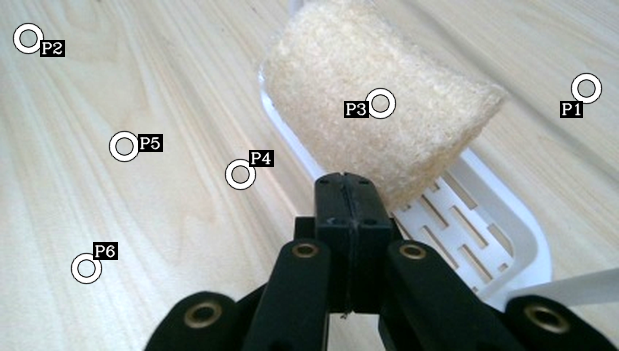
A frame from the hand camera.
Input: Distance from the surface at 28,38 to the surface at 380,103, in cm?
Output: 23 centimeters.
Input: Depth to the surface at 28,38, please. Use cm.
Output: 20 centimeters.
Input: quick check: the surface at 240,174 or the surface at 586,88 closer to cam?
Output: The surface at 240,174.
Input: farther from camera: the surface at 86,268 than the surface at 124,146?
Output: No.
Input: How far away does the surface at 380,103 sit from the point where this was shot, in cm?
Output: 10 centimeters.
